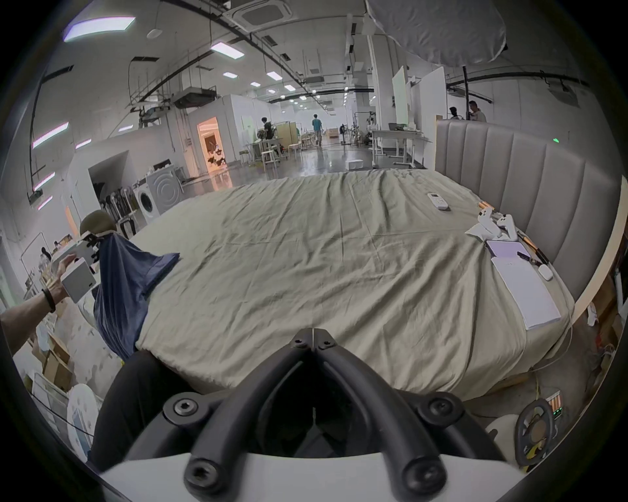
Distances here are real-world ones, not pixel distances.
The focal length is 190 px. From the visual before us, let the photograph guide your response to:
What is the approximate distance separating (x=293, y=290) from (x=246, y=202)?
635 mm

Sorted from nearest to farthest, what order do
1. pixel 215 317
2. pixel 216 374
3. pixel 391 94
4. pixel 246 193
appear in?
pixel 216 374 < pixel 215 317 < pixel 246 193 < pixel 391 94

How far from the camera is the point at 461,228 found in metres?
0.441

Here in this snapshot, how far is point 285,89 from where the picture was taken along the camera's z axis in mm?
5731

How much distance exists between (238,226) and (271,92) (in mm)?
8466

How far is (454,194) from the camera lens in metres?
0.641

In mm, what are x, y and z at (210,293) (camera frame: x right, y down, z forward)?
(-230, 95, 365)

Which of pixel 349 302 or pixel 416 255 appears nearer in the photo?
pixel 349 302

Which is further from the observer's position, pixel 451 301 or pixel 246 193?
pixel 246 193

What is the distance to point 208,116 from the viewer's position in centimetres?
533.4

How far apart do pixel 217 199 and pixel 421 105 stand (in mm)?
3757

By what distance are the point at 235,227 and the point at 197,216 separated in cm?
37.2

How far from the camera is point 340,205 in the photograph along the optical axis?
2.121 ft

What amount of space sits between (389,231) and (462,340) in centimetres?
33.4

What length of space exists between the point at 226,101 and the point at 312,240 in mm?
7997

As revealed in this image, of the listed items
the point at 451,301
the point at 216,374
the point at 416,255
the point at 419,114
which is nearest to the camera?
the point at 216,374

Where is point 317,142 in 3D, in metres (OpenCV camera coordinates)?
(0.123, -4.202, 6.389)

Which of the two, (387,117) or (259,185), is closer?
(259,185)

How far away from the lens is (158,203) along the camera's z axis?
79.74 inches

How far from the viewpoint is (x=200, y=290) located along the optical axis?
377mm

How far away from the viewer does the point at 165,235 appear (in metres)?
0.707

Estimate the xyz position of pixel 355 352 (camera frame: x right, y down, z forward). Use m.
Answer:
(0.058, 0.146, 0.237)

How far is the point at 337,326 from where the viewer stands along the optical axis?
0.911ft
